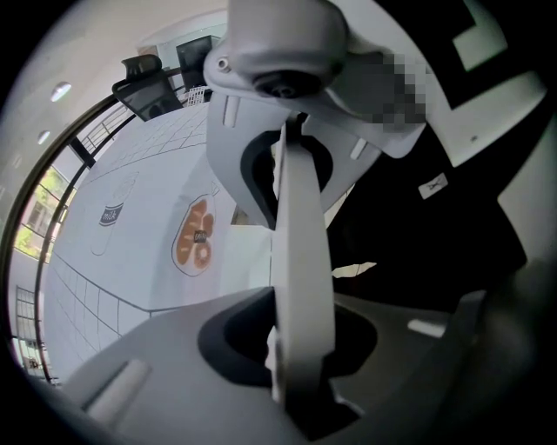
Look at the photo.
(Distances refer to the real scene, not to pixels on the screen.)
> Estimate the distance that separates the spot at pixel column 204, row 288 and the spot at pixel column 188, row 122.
45.4 cm
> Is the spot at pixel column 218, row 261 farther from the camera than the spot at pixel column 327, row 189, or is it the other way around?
the spot at pixel column 218, row 261
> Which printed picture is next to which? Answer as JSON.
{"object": "brown picture with rounded shapes", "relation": "next to", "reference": "outlined picture with a dark label"}
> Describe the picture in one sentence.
A fisheye view shows pale robot parts in front of a white surface with printed pictures, with chairs and large windows in the background.
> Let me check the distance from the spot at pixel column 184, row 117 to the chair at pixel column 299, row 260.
57.3 cm
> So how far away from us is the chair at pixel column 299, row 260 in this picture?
6.4 cm
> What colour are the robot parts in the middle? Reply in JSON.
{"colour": "white or light grey"}
